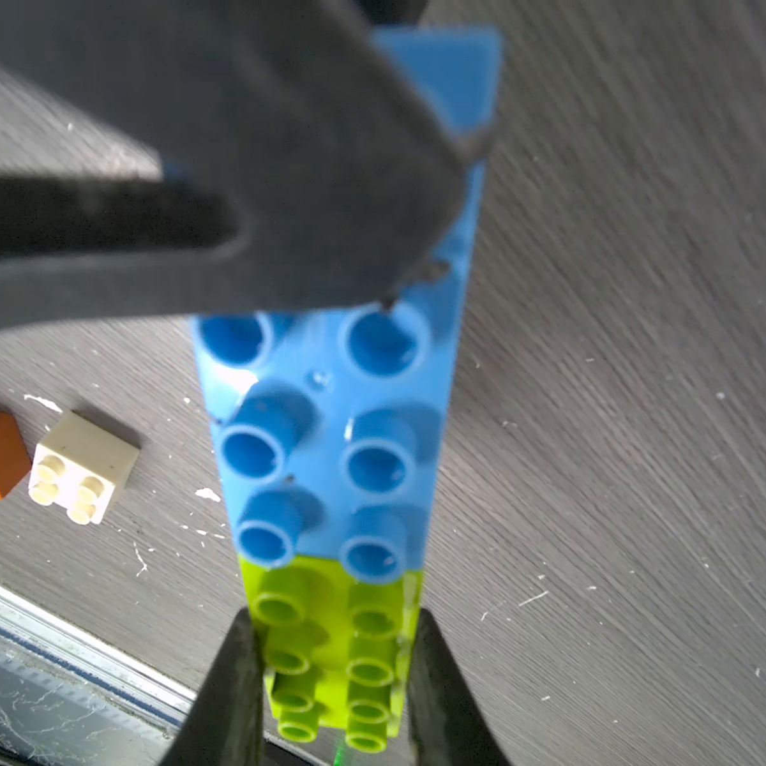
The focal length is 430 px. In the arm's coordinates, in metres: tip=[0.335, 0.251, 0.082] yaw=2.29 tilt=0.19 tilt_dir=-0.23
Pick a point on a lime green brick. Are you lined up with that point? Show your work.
Lime green brick: pixel (335, 638)
Going straight down, the gripper lands at: (379, 633)
Offset right in the picture ~ -0.008 m
Offset up in the picture ~ 0.011 m
Picture right, in the arm's axes = (cos(yaw), sin(yaw)) = (cos(2.29), sin(2.29)) = (-0.659, 0.752)
Picture up, in the arm's axes = (-sin(yaw), cos(yaw)) = (-0.752, -0.659)
Move = offset right * picture right + offset up * picture up = -0.008 * (-0.659, 0.752) + 0.011 * (-0.752, -0.659) = (-0.003, -0.013) m
New position = tip + move = (0.335, 0.251) + (-0.003, -0.013) = (0.332, 0.238) m
Length of the move = sqrt((-0.003)**2 + (-0.013)**2) = 0.013 m
Lined up (within 0.02 m)? 0.013 < 0.02, so yes
